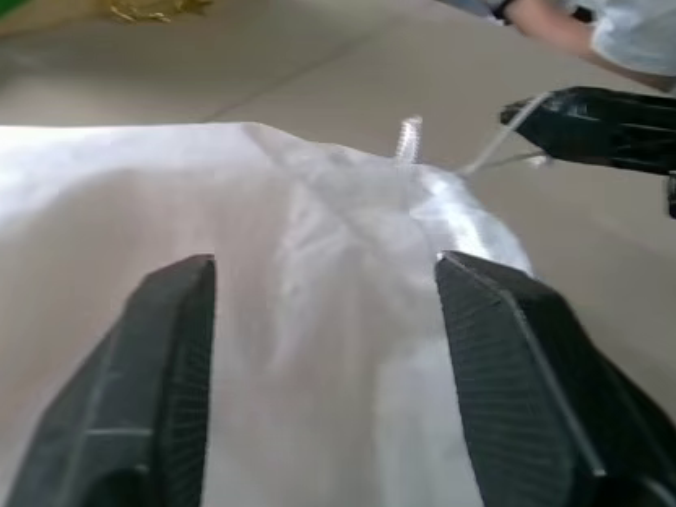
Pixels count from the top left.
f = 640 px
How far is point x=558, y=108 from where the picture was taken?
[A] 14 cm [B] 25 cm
B
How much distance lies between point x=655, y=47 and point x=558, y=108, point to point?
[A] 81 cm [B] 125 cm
A
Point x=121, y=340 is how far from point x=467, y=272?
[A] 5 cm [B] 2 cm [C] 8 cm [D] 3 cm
A
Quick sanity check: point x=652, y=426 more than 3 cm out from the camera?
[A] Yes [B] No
A
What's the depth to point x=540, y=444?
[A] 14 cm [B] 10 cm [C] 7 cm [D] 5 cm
C
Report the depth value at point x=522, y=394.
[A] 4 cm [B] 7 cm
B
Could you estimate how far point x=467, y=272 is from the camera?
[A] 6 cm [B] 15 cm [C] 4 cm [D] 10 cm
D
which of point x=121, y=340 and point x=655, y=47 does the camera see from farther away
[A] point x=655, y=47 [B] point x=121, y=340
A
